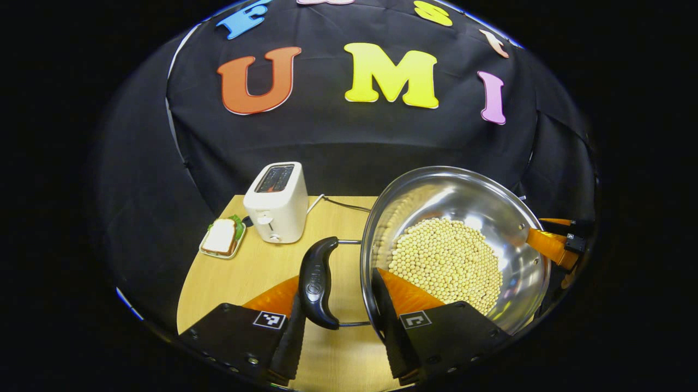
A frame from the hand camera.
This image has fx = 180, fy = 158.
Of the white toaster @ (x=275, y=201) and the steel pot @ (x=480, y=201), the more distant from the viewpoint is the white toaster.
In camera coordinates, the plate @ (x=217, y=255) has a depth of thirty-six centimetres.
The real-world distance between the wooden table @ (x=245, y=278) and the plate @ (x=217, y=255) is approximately twelve centimetres.
